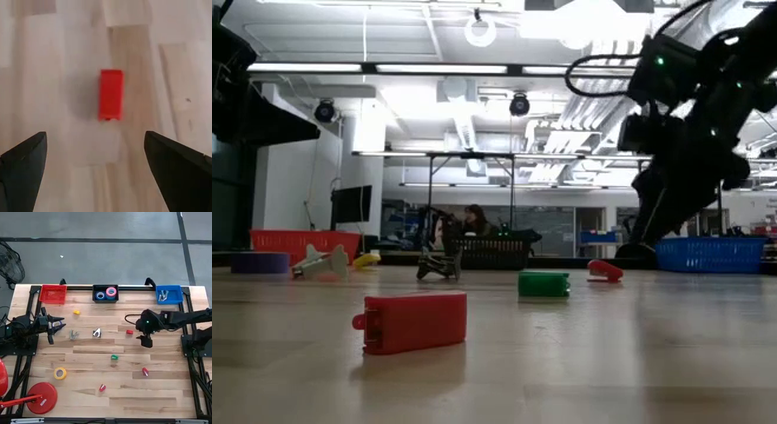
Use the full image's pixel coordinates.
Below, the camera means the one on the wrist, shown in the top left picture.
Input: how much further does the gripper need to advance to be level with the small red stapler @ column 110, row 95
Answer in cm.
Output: 4.1 centimeters
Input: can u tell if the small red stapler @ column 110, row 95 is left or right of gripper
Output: Right
